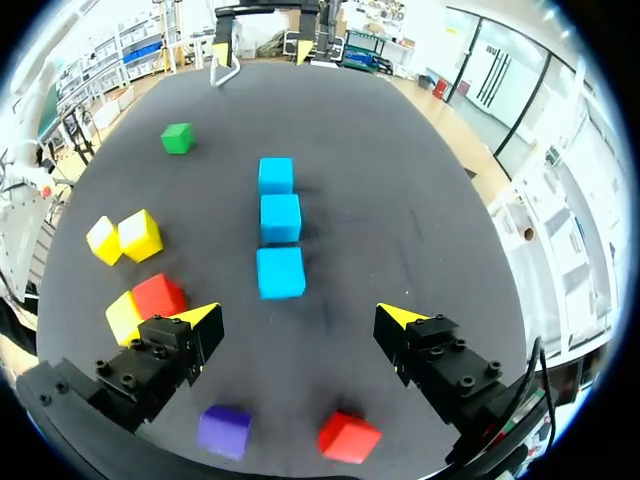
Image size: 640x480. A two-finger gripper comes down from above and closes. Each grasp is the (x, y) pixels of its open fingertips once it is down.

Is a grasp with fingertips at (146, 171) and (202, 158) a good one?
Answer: No

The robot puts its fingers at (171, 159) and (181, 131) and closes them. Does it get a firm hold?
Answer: Yes

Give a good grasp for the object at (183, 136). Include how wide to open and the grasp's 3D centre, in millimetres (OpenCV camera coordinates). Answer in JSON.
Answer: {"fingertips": [[163, 144], [196, 142]], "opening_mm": 55, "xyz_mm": [-167, -117, 222]}

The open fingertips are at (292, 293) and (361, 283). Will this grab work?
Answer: No

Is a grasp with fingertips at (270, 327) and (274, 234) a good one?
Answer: No

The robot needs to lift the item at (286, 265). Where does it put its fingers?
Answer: [[245, 279], [316, 274]]

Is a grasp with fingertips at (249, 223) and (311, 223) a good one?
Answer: Yes

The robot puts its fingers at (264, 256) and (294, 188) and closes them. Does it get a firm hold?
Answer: No

